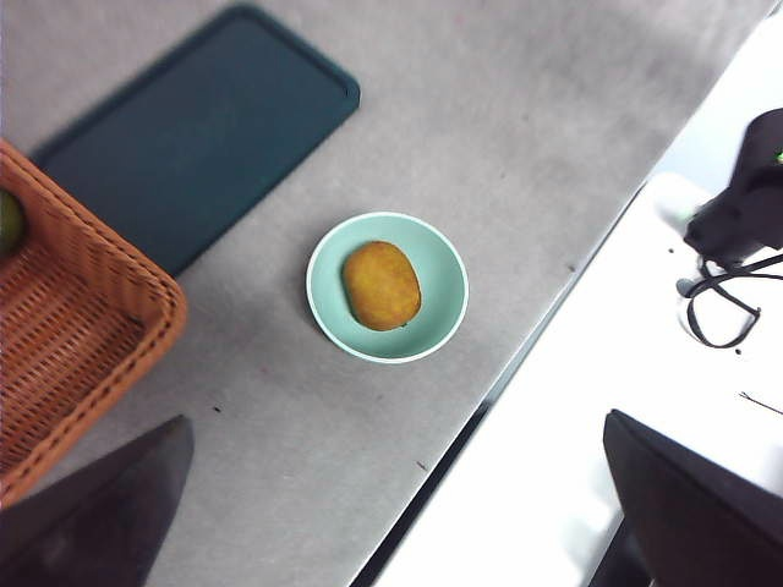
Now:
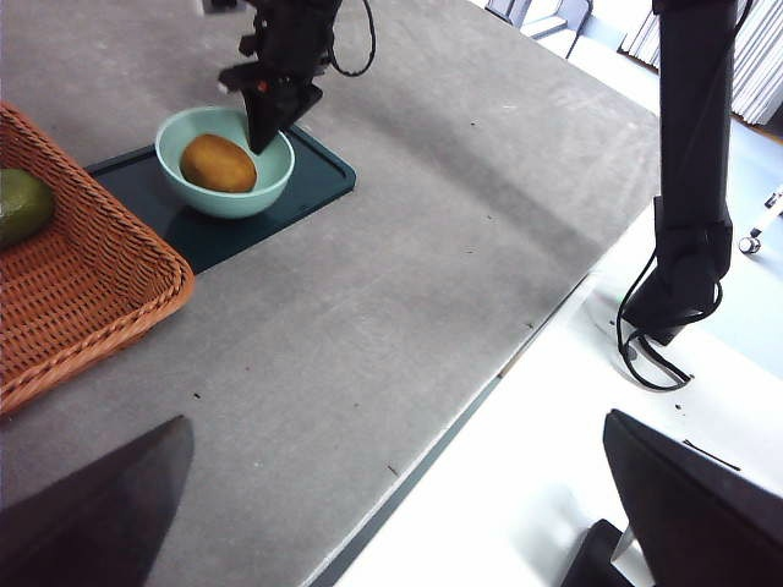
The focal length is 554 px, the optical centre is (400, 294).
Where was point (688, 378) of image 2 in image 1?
[756, 313]
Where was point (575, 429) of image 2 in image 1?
[617, 394]
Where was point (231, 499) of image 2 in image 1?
[265, 517]
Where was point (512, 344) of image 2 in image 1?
[549, 296]
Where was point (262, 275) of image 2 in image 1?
[266, 251]
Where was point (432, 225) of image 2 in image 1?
[456, 145]
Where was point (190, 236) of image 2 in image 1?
[180, 212]
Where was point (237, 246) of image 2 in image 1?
[234, 217]
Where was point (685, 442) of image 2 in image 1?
[741, 396]
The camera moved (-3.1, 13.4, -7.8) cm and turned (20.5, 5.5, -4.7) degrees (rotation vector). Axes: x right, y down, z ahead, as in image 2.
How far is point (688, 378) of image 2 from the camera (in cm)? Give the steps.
In image 1: (756, 313)
Lens distortion: small
Without the rotation = (756, 313) rotated by (-20.5, -5.5, 4.7) degrees = (701, 545)
Shift in y = 545 - 378 = 167 px
Pixels from centre = 545 - 294 = 251 px
Depth = (focal length · move down - pixels from centre · move ahead) / shift = (554 · 13.4 - 251 · (-7.8)) / 167 = (7423.6 - (-1957.8)) / 167 = 9381.4 / 167 = 56.2 cm
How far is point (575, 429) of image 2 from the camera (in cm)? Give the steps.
In image 1: (617, 394)
Lens distortion: small
Without the rotation = (617, 394) rotated by (-20.5, -5.5, 4.7) degrees = (566, 634)
Shift in y = 634 - 429 = 205 px
Pixels from centre = 634 - 294 = 340 px
Depth = (focal length · move down - pixels from centre · move ahead) / shift = (554 · 13.4 - 340 · (-7.8)) / 205 = (7423.6 - (-2652)) / 205 = 10075.6 / 205 = 49.1 cm
